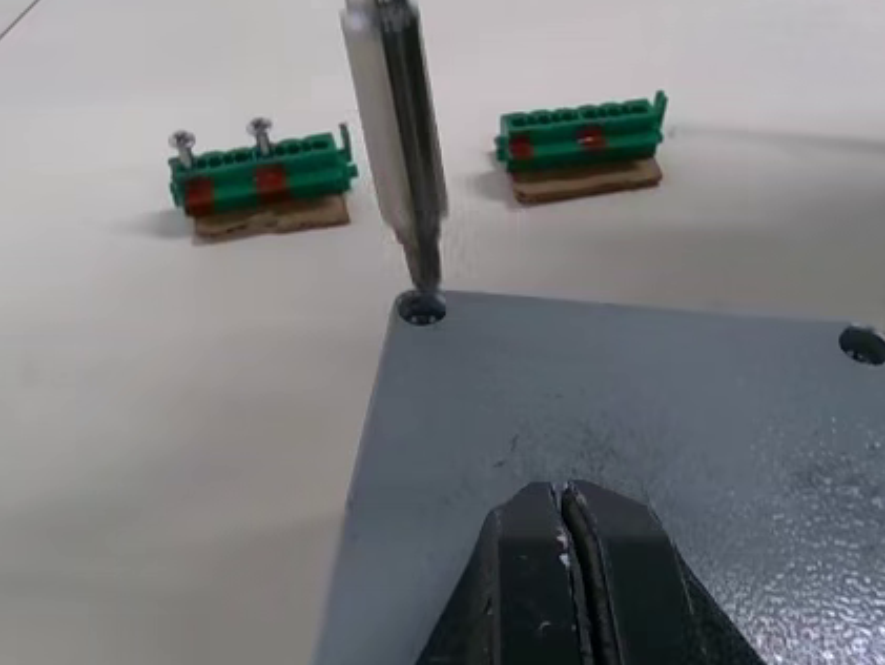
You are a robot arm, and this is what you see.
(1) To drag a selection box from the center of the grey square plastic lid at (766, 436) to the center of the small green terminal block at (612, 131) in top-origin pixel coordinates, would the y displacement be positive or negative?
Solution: negative
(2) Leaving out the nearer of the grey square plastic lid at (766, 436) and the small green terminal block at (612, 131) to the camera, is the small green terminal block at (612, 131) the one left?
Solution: yes
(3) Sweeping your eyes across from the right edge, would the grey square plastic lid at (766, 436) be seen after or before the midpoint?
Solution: before
